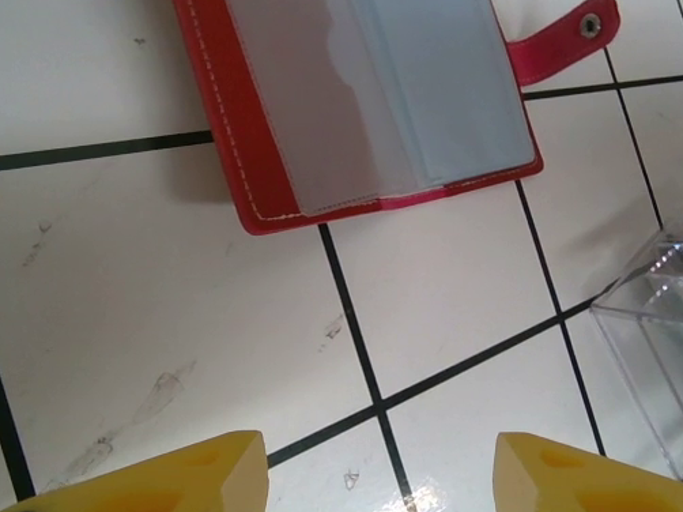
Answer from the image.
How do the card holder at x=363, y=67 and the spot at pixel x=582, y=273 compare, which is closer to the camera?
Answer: card holder at x=363, y=67
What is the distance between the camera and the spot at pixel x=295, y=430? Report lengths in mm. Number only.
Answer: 166
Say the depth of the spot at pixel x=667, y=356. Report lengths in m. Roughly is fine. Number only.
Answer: 0.26
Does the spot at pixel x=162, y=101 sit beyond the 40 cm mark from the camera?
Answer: No.
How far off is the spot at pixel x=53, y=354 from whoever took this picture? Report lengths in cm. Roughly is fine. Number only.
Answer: 14
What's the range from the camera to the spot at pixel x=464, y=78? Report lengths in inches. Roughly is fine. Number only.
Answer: 8
